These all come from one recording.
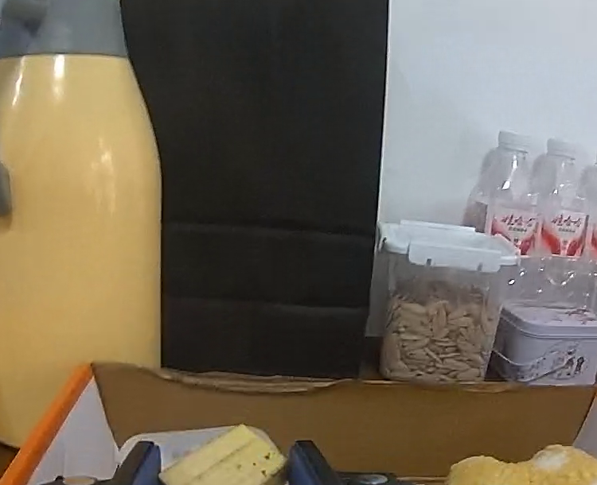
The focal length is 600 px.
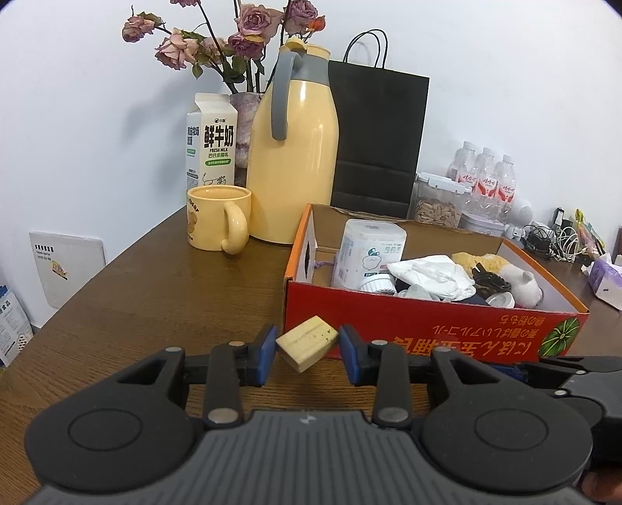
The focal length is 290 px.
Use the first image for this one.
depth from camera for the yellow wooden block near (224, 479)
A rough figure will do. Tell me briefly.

138 millimeters, roughly.

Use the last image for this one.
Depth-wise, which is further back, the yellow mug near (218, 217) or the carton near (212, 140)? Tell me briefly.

The carton is the more distant one.

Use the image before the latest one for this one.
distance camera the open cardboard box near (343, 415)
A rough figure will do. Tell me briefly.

339 millimeters.

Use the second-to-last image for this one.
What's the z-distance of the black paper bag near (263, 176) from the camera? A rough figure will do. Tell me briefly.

Somewhere near 476 millimeters.

